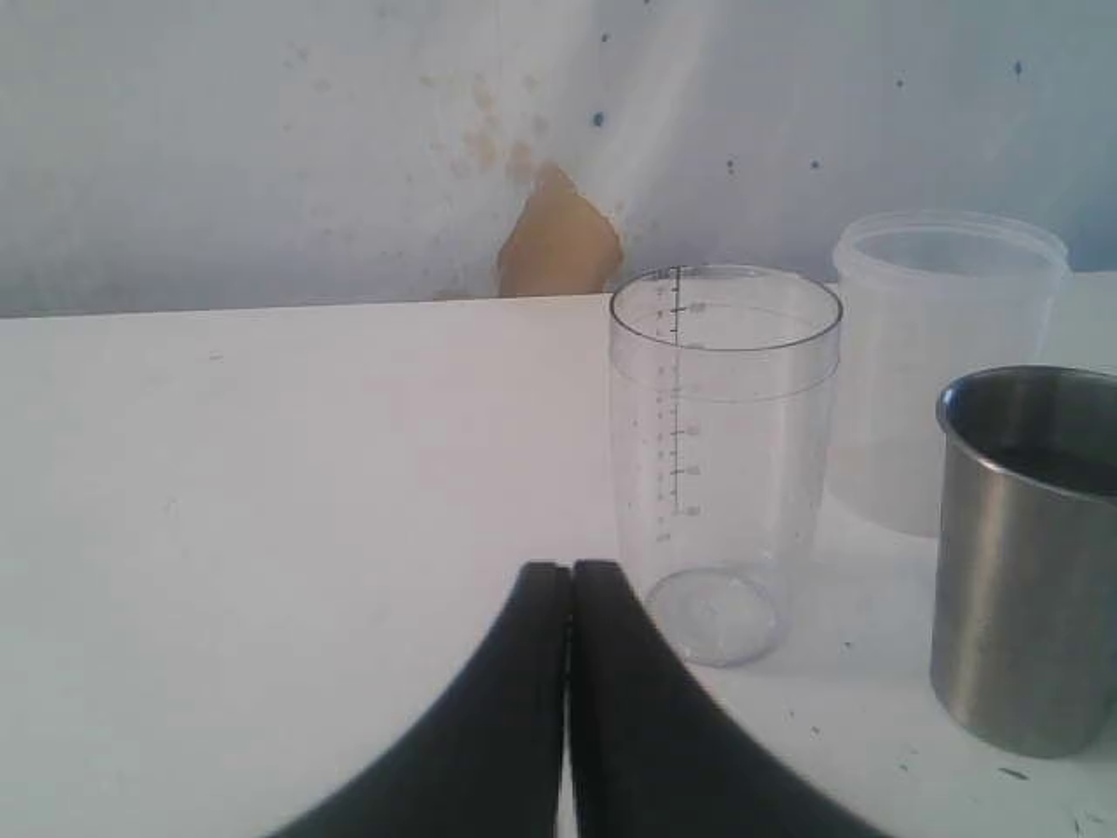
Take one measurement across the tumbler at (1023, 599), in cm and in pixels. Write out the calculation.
True span ≈ 14.2 cm
Opposite edges: (1023, 365), (1023, 755)
Span in pixels = 755 − 365 = 390 px
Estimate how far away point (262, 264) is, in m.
0.720
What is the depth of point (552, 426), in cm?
51.8
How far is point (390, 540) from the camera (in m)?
0.422
